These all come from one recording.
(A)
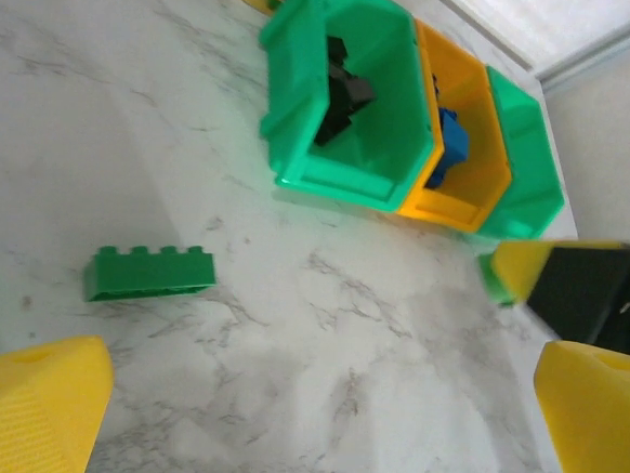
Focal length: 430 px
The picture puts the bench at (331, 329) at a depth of 12.9 inches.
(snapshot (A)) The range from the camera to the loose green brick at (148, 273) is 8.8 inches.
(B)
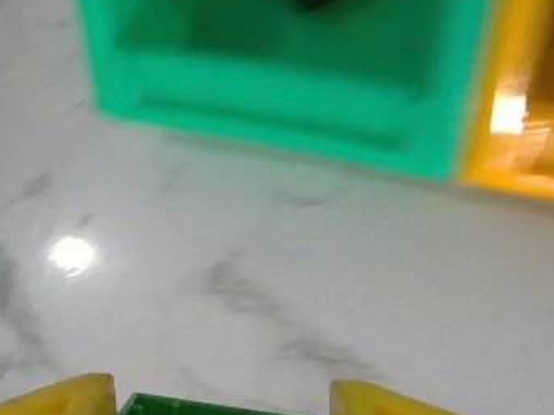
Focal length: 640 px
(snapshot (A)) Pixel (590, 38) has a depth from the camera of 29.1 inches.
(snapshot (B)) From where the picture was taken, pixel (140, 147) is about 9.6 inches away.
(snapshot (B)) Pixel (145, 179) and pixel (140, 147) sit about 0.5 inches from each other.
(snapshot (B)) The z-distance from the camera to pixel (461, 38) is 6.5 inches.
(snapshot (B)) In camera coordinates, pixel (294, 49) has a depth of 9.4 inches.
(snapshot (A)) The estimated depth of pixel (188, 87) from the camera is 12.1 inches.
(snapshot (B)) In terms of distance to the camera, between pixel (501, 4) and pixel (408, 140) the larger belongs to pixel (408, 140).
